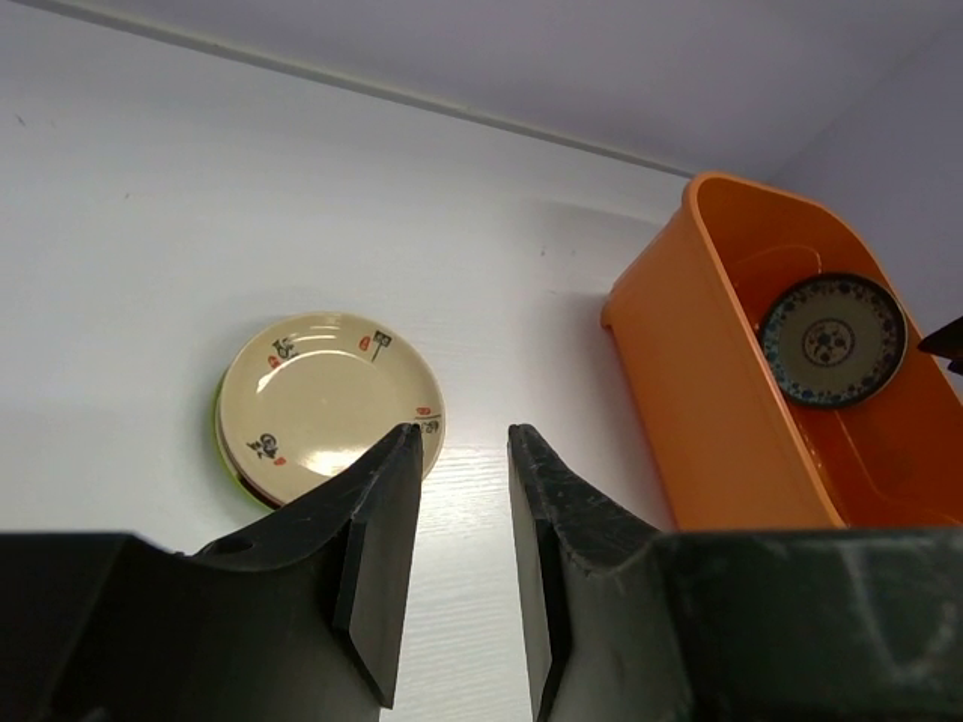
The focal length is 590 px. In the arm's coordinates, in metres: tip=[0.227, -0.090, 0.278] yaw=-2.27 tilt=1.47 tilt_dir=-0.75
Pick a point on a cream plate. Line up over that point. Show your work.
Cream plate: at (319, 384)
Spot straight below the gripper: (287, 614)
Gap right in the picture ≈ -0.005 m, after correcting for the viewing angle (in raw pixels, the point is right of the landing spot)
Gap up in the picture ≈ 0.152 m
Picture right, in the arm's axes = (cos(yaw), sin(yaw)) = (cos(-2.27), sin(-2.27)) = (-0.644, -0.765)
Picture up, in the arm's axes = (-sin(yaw), cos(yaw)) = (0.765, -0.644)
Move = gap right × picture right + gap up × picture up = -0.005 × (-0.644, -0.765) + 0.152 × (0.765, -0.644) = (0.119, -0.094) m
New position = tip + move = (0.227, -0.090) + (0.119, -0.094) = (0.346, -0.184) m
Distance to move = √(0.119² + (-0.094)²) = 0.152 m
Lined up before the move (within 0.02 m)? 0.152 ≥ 0.02, so no
